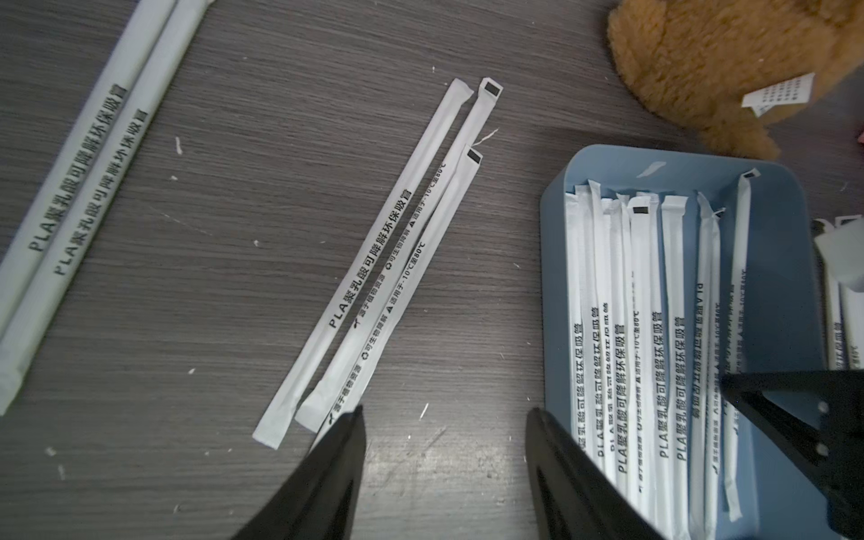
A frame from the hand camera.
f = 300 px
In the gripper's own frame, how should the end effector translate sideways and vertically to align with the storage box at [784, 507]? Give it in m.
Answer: right: 0.229, down: 0.139
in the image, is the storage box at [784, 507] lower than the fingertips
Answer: yes
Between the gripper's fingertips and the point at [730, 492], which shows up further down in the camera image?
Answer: the point at [730, 492]
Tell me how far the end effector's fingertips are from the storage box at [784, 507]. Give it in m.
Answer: 0.272
